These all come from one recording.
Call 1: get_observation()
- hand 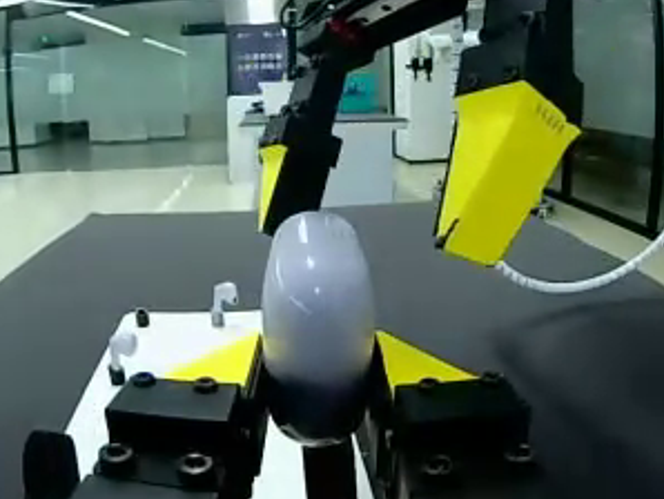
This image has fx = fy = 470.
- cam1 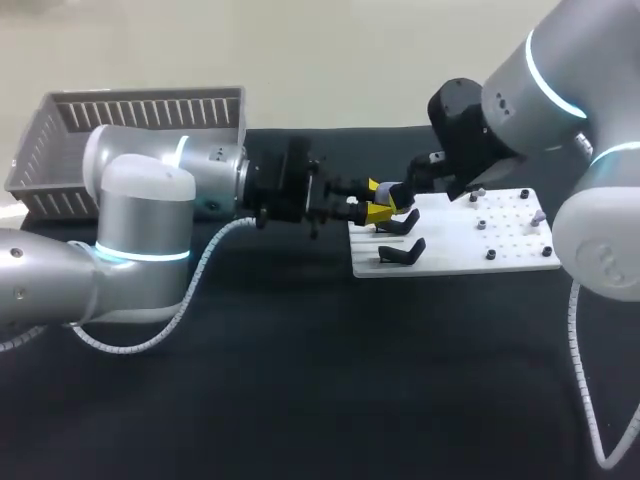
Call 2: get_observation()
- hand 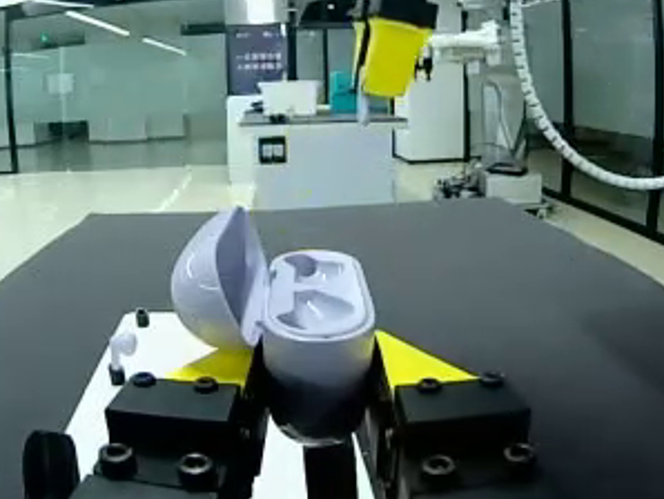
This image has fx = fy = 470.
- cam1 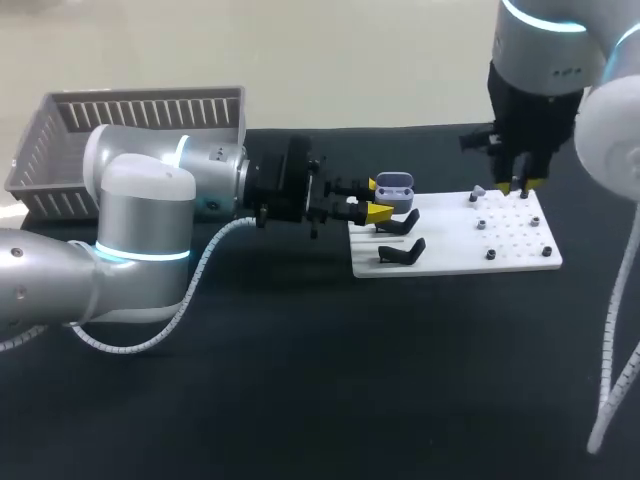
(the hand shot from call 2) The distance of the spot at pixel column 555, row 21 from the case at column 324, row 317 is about 147 inches.
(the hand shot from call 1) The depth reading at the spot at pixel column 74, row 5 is 158 inches.
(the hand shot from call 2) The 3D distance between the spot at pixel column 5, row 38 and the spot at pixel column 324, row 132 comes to 170 inches.
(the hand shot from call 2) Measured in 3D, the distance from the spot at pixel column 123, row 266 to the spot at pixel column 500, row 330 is 16 inches.
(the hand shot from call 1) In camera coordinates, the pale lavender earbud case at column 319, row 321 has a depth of 4 inches.
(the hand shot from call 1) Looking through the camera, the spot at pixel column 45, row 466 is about 6 inches away.
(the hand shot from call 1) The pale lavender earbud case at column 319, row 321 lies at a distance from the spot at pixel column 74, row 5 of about 214 inches.
